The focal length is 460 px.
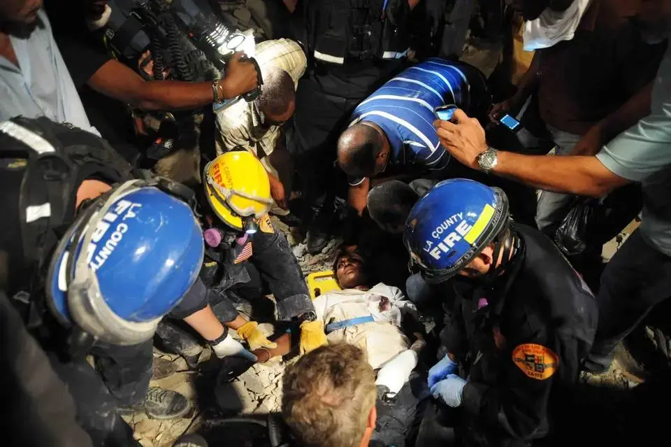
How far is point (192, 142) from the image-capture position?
4.98m

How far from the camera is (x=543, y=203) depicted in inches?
146

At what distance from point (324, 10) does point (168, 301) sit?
316cm

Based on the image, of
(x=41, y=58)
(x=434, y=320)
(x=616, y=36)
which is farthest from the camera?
(x=434, y=320)

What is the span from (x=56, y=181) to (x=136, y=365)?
1.03 meters

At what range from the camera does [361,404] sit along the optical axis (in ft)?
6.27

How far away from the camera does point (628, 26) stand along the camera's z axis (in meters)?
2.79

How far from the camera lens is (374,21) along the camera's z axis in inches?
156

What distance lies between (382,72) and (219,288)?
2.53 metres

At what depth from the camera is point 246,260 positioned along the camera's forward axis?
11.6 feet

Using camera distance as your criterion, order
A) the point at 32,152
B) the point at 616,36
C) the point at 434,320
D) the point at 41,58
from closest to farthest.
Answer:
the point at 32,152
the point at 41,58
the point at 616,36
the point at 434,320

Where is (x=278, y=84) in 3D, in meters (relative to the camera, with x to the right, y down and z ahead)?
(-0.47, -1.15, 3.78)

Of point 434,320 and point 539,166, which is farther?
point 434,320

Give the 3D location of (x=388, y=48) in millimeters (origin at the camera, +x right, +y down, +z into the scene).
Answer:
(477, -1579, 4133)

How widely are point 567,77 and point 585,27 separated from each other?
0.33 meters

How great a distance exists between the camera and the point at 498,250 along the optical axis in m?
2.23

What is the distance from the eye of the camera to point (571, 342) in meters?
2.11

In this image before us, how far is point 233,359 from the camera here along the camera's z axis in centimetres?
330

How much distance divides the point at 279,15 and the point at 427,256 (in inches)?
131

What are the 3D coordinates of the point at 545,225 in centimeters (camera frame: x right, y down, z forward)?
(173, 2, 377)

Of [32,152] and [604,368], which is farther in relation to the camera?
[604,368]

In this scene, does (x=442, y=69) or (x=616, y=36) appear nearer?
(x=616, y=36)

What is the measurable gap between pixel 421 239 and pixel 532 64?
7.99 ft
